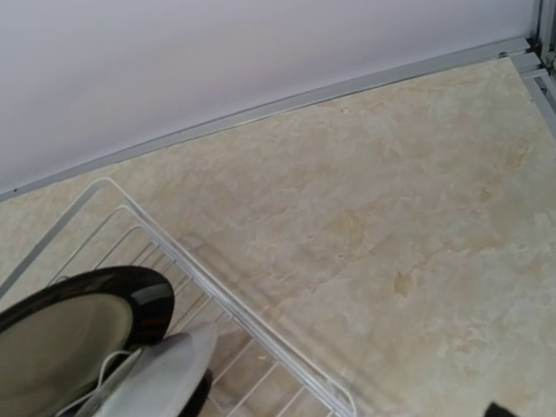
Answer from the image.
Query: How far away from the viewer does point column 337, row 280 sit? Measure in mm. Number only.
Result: 387
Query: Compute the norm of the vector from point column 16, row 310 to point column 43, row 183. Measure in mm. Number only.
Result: 500
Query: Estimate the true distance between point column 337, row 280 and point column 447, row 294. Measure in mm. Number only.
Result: 96
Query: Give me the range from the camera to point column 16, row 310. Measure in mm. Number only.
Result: 199
